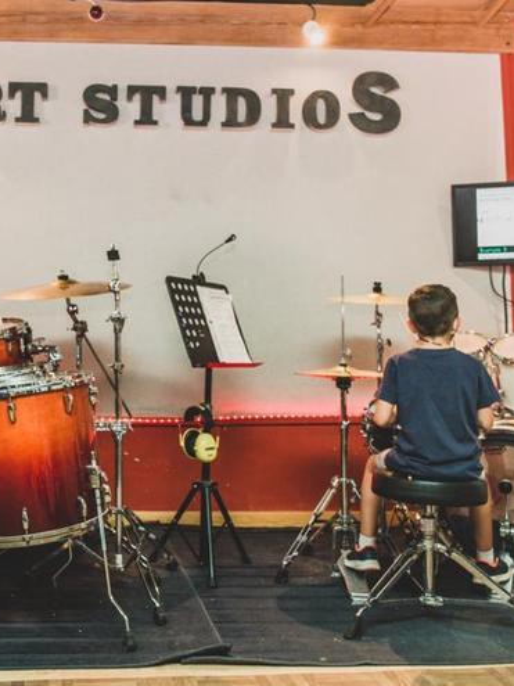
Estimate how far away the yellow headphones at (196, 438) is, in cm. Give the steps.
Endpoints: (202, 404), (202, 464)
Real size ≈ 28.1 cm
Apparent size = 464 - 404 = 60 px
Focal length ≈ 840 px
Distance from the camera = focal length × real size / apparent size = 840 × 28.1 / 60 = 393.4 cm
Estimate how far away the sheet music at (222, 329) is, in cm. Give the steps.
Endpoints: (214, 287), (236, 364)
Real size ≈ 38.9 cm
Apparent size = √((236 - 214)² + (364 - 287)²) = 80 px
Distance from the camera = focal length × real size / apparent size = 840 × 38.9 / 80 = 408.4 cm
